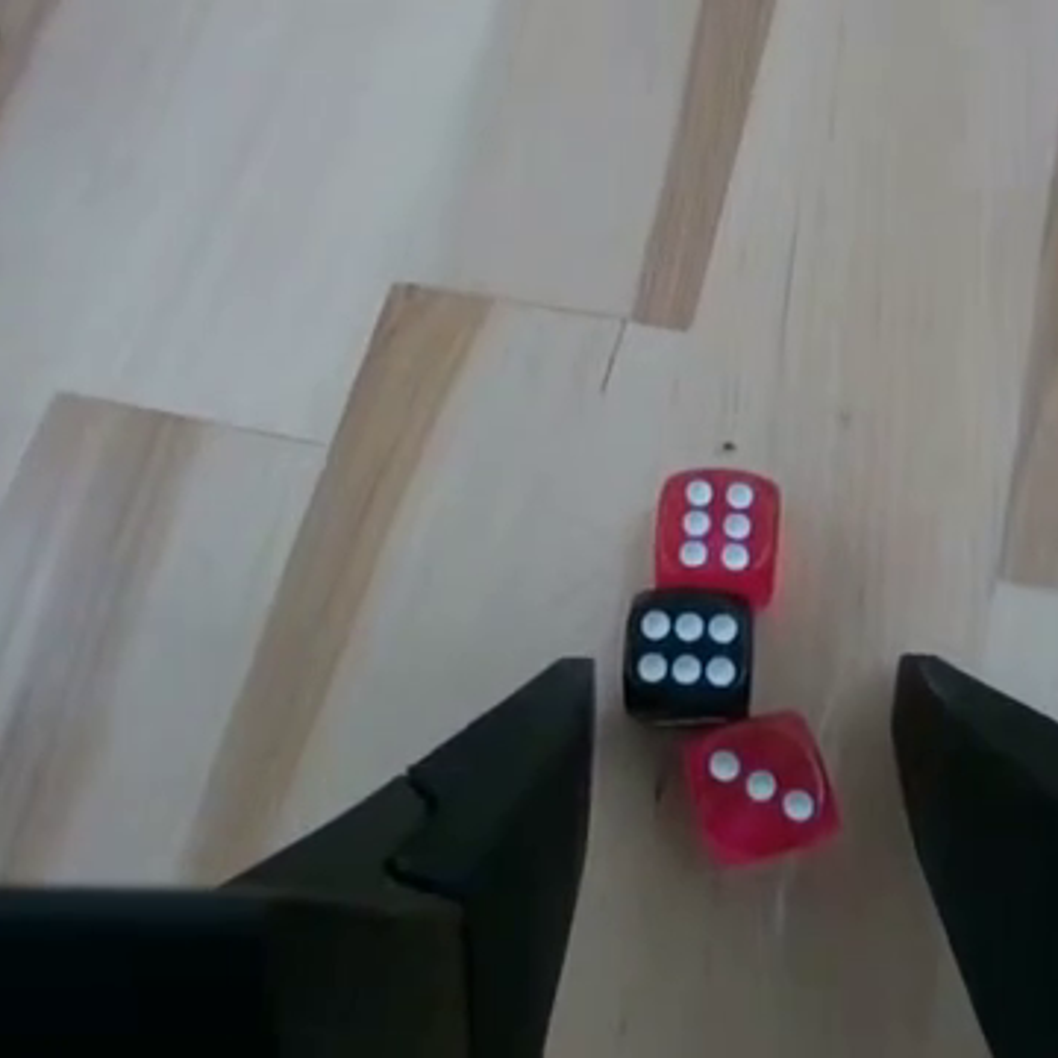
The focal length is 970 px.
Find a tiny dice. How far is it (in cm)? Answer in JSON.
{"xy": [692, 627], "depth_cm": 10.4}
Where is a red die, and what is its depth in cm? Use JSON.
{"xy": [762, 797], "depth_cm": 10.0}
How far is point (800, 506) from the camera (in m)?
0.120
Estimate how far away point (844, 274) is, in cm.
12.9
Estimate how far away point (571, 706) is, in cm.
9.1
